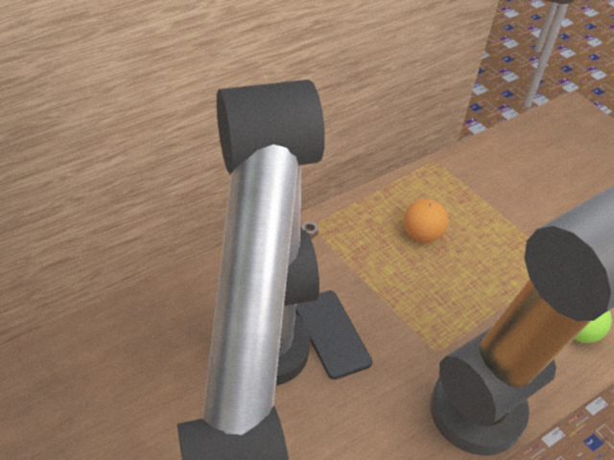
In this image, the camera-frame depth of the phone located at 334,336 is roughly 1102mm.
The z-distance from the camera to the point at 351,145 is 1707mm.
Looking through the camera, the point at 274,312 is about 771mm away.
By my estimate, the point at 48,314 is 1493mm from the camera.
